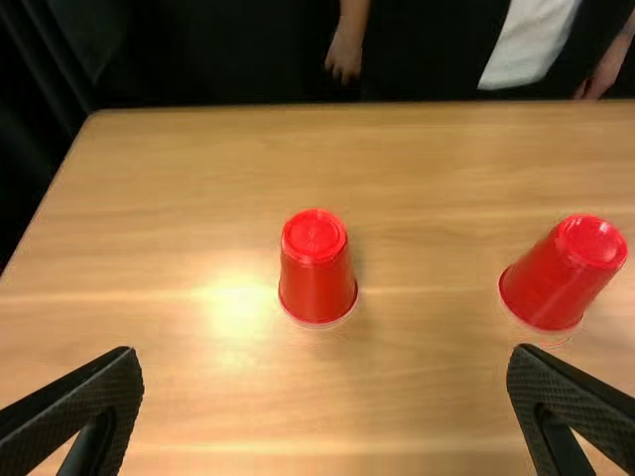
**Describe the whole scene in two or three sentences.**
Two red plastic cups stand upside down on a light brown wooden table, one near the middle and one toward the right. Dark gripper fingers reach in from the lower left and lower right corners. Behind the table it is mostly black, with parts of a person's hands visible at the top.

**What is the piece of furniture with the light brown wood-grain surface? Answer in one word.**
Table

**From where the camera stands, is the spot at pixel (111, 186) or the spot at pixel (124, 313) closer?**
spot at pixel (124, 313)

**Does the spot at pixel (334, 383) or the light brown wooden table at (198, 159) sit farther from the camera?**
light brown wooden table at (198, 159)

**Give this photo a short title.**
Two upside-down red cups

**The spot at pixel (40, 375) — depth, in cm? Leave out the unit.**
40.6

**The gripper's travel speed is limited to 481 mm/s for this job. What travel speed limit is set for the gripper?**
The gripper's travel speed limit is 481 mm/s.

